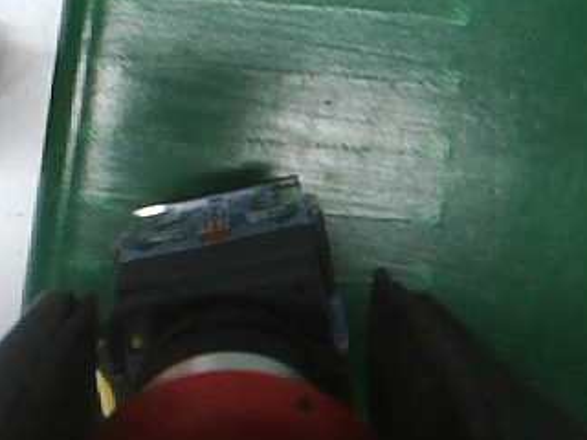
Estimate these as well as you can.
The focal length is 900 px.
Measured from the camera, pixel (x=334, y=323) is 13.9 centimetres away.
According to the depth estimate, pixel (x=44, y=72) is 25.6 centimetres from the camera.
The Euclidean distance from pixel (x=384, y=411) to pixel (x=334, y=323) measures 1.8 centimetres.
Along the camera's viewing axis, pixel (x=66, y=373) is 10.7 centimetres out.
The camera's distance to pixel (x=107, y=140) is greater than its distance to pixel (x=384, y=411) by 6.6 centimetres.
